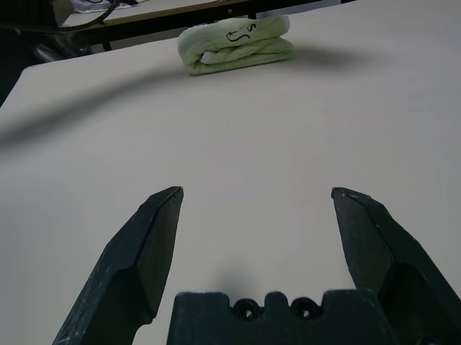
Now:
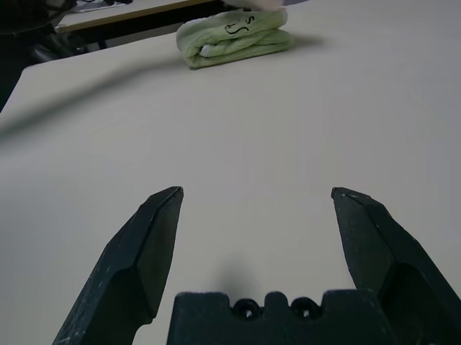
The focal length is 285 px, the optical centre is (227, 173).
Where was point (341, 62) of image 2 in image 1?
[342, 74]
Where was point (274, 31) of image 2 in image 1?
[275, 40]
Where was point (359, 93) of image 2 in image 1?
[359, 107]
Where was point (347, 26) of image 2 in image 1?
[350, 36]
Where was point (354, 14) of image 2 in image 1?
[358, 24]
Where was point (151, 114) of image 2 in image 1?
[148, 121]
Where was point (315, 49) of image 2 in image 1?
[316, 59]
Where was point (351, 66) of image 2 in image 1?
[352, 78]
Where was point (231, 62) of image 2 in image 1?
[232, 69]
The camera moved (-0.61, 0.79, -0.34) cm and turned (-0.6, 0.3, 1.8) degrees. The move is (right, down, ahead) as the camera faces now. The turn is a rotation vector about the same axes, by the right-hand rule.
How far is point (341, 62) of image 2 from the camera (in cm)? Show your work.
Same point in image 1: (342, 74)
Lens distortion: small
Corrected for the turn = (342, 74) rotated by (0.6, -0.3, -1.8) degrees = (337, 67)
Parallax in y = 67 − 62 = 5 px, too small to triangulate
Estimated depth ≈ 37.4 cm
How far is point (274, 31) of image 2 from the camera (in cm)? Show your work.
Same point in image 1: (275, 40)
Lens distortion: small
Corrected for the turn = (275, 40) rotated by (0.6, -0.3, -1.8) degrees = (269, 35)
Parallax in x = 269 − 274 = -5 px, too small to triangulate
Estimated depth ≈ 42.9 cm
